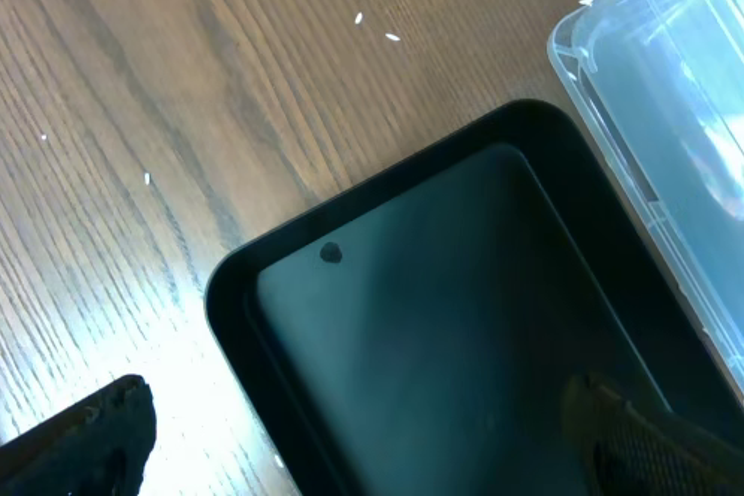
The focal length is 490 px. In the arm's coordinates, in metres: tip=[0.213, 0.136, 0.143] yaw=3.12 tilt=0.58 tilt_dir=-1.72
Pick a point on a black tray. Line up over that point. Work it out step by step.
Black tray: pixel (410, 314)
Where the gripper would land: (327, 329)
Gap right in the image ≈ 0.042 m
Gap up in the image ≈ 0.008 m
Image right, in the arm's axes = (cos(yaw), sin(yaw)) = (cos(3.12), sin(3.12)) = (-1.000, 0.022)
Image up, in the arm's axes = (-sin(yaw), cos(yaw)) = (-0.022, -1.000)
Move = gap right × image right + gap up × image up = 0.042 × (-1.000, 0.022) + 0.008 × (-0.022, -1.000) = (-0.042, -0.007) m
Goal = tip + move = (0.213, 0.136) + (-0.042, -0.007) = (0.171, 0.129) m
Distance to move = √((-0.042)² + (-0.007)²) = 0.043 m
Lined up before the move (within 0.02 m)? 0.043 ≥ 0.02, so no
